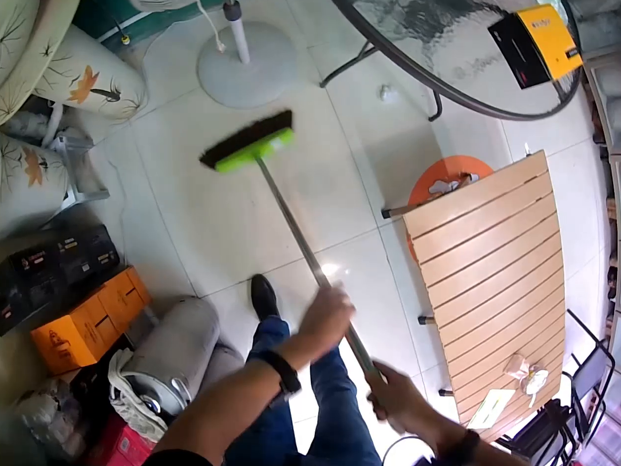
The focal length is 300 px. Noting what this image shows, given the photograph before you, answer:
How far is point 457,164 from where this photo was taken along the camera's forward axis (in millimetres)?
1148

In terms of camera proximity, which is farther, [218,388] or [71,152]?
[71,152]

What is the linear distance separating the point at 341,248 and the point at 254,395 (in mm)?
859

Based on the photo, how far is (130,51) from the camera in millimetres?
918

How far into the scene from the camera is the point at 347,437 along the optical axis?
574 mm

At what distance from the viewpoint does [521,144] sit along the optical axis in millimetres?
1180

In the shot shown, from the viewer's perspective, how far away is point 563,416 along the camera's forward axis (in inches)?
35.40

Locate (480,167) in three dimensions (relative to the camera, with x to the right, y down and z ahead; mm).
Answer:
(741, -291, 1156)

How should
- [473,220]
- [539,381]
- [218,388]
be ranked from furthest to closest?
[539,381] → [473,220] → [218,388]

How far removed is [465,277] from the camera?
2.557 ft

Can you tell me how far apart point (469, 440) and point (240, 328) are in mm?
960

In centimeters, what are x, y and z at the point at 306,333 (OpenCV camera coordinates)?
(-0.7, 15.6, 45.6)

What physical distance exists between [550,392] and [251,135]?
1718 mm

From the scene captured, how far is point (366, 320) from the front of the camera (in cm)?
121.7

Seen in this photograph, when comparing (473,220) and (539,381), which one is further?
(539,381)

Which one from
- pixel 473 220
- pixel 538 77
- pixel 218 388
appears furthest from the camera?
pixel 473 220

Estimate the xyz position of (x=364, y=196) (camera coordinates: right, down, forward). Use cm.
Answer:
(20.6, -14.1, 114.3)

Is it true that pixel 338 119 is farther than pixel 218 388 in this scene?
Yes

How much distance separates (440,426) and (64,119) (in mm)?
1398

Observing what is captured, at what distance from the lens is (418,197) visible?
44.99 inches

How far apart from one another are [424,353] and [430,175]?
0.792m

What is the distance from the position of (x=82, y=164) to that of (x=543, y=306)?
6.042 ft

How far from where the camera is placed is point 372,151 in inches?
43.70
